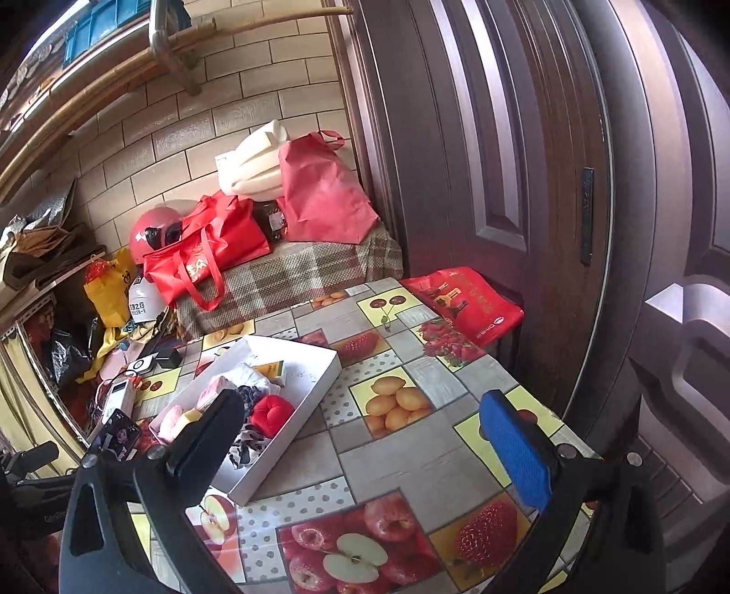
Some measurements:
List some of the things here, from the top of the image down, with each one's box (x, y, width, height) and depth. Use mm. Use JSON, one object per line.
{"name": "white bag", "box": [215, 120, 74, 82], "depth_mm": 710}
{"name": "red tote bag", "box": [277, 131, 101, 113], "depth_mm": 724}
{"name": "red tote bag", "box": [143, 191, 127, 120], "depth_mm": 683}
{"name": "pink helmet", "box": [129, 206, 53, 59], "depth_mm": 717}
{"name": "red plastic packet", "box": [401, 267, 123, 80], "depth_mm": 776}
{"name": "white helmet", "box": [129, 276, 37, 48], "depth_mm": 755}
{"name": "white cardboard box", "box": [150, 335, 191, 171], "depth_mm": 492}
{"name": "small yellow box", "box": [253, 361, 33, 26], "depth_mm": 463}
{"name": "red fabric ball", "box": [249, 395, 46, 44], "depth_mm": 357}
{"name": "black and white scrunchie", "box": [229, 423, 42, 47], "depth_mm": 320}

